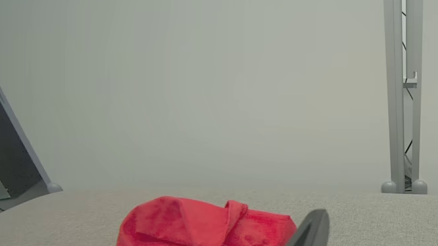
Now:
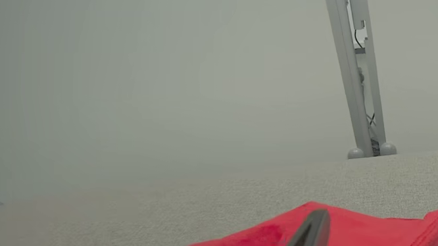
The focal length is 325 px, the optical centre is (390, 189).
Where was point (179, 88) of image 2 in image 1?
[242, 107]
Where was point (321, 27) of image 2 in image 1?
[376, 71]
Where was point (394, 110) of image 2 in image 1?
[430, 151]
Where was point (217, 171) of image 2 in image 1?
[259, 184]
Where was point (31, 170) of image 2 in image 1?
[91, 159]
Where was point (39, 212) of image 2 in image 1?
[112, 202]
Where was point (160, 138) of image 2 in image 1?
[215, 148]
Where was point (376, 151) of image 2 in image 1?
[408, 187]
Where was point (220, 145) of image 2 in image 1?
[267, 161]
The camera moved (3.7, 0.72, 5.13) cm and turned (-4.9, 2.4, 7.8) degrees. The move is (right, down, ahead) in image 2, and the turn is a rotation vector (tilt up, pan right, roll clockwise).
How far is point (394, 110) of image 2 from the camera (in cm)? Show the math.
In image 1: (430, 151)
Lens distortion: small
With the camera's turn undone = (430, 151) rotated by (4.9, -2.4, -7.8) degrees = (409, 119)
Shift in x = 409 - 394 = 15 px
Pixels from centre = 409 - 390 = 19 px
Depth = (focal length · move right - pixels from centre · move ahead) / shift = (325 · 3.7 - 19 · 5.13) / 15 = (1202.5 - 97.47) / 15 = 1105.03 / 15 = 73.7 cm
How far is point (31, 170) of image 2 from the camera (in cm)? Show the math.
In image 1: (91, 159)
Lens distortion: too large to triangulate
Estimated depth ≈ 76.3 cm
